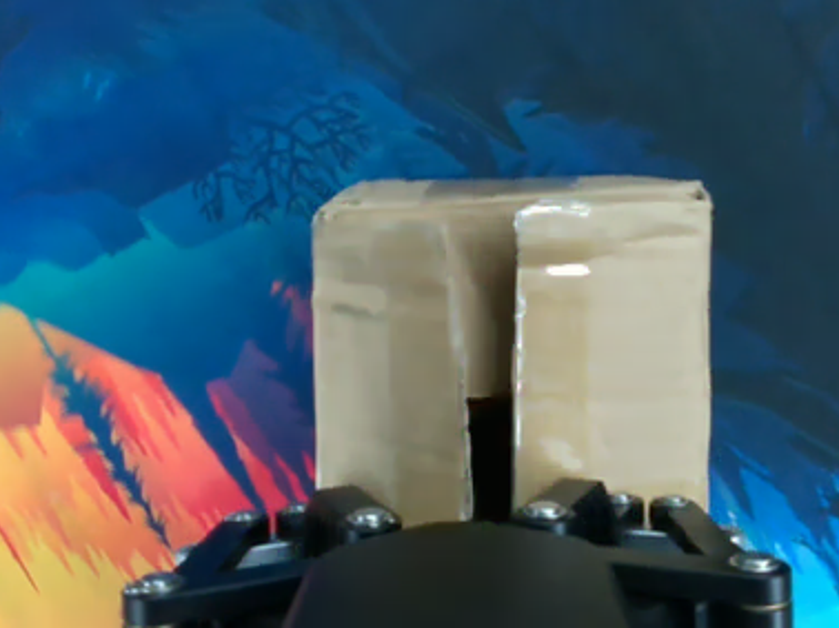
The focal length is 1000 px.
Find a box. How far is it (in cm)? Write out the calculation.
Position in the image: (442, 318)
Edge pixels: (317, 355), (707, 347)
Size in the image = √((707 − 317)² + (355 − 347)²) = 390 px
Physical size ≈ 8.9 cm
Distance from the camera = focal length × physical size ÷ size in the image = 1000 × 8.9 ÷ 390 = 22.8 cm
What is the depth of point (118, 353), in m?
0.418
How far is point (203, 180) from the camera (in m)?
0.413
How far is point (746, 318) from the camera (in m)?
0.419
